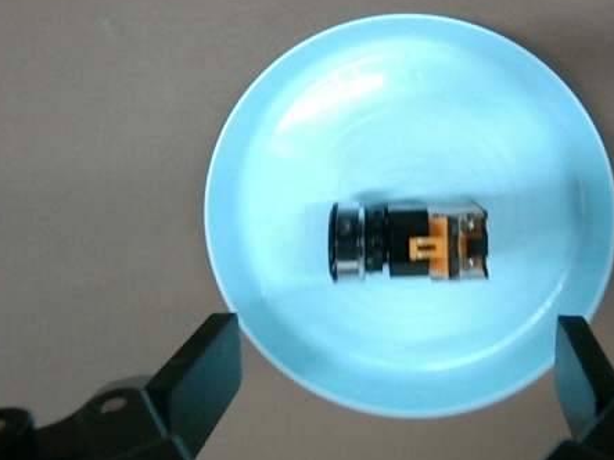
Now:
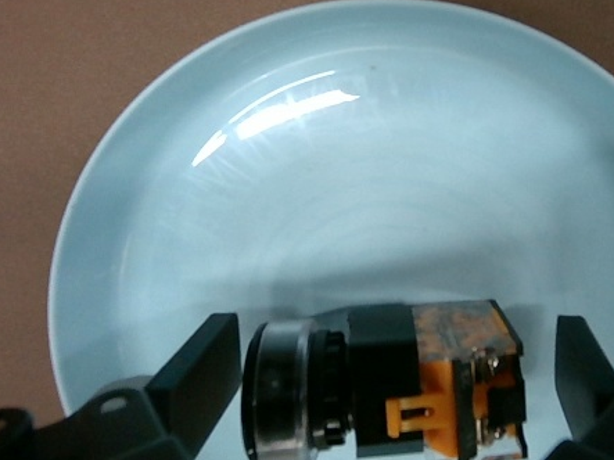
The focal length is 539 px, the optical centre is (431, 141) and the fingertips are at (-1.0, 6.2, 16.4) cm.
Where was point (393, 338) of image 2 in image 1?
[414, 209]
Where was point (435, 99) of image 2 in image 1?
[448, 82]
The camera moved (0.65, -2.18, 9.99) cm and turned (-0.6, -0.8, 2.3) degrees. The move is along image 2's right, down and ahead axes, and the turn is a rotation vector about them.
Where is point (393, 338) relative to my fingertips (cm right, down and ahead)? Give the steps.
In image 1: (414, 209)
Lens distortion: small
Corrected for the turn = (414, 209) rotated by (0.6, 0.8, -2.3) degrees = (424, 204)
Parallax in y = 204 - 338 = -134 px
Pixels from centre = 204 - 141 = 63 px
Depth = (focal length * move down - pixels from centre * move ahead) / parallax = (539 * (-2.18) - 63 * 9.99) / (-134) = (-1175.02 - 629.37) / (-134) = -1804.39 / (-134) = 13.5 cm
Right of the camera = (x - centre x) * depth / focal length = (393 - 431) * 13.5 / 539 = -1.0 cm
Down from the camera = (y - centre y) * depth / focal length = (338 - 141) * 13.5 / 539 = 4.9 cm
Offset = (right, down, depth) - fingertips = (-1.0, 4.9, 13.5) - (-1.0, 6.2, 16.4) = (0.0, -1.3, -2.9) cm
Between the fingers? maybe
